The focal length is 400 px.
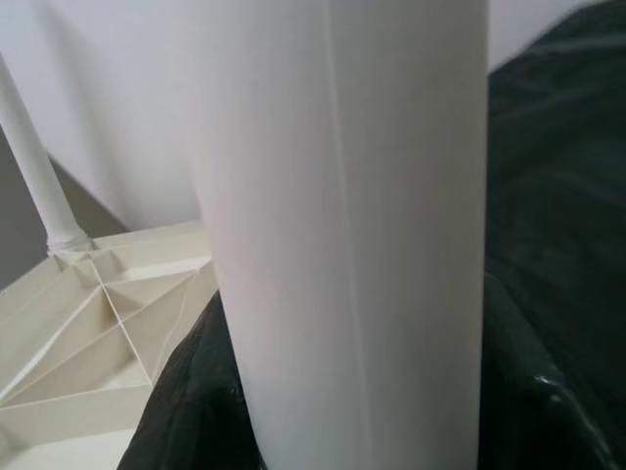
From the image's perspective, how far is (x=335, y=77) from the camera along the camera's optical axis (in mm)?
51

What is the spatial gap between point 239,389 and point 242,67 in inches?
1.81

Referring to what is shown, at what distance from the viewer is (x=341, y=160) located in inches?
2.14

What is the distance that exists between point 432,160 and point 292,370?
0.117 ft

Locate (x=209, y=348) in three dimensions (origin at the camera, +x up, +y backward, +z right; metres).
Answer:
(-0.019, -0.064, -0.017)

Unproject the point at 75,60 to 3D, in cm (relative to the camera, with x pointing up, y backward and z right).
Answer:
(22.9, -54.0, -32.4)

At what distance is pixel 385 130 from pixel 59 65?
0.644m

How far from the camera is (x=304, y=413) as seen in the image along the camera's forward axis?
0.186 ft

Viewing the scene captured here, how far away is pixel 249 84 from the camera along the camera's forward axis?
5.3 centimetres

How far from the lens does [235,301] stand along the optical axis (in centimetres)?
5.8

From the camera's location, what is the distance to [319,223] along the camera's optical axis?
0.188 ft

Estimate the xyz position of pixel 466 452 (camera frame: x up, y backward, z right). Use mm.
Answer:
(-35, -61, 24)

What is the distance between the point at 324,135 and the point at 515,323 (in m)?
0.044

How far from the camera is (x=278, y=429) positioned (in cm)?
5.9

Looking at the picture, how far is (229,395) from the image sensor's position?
58mm

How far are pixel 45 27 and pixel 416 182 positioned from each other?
64.9 cm

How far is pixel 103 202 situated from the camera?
2.108 feet
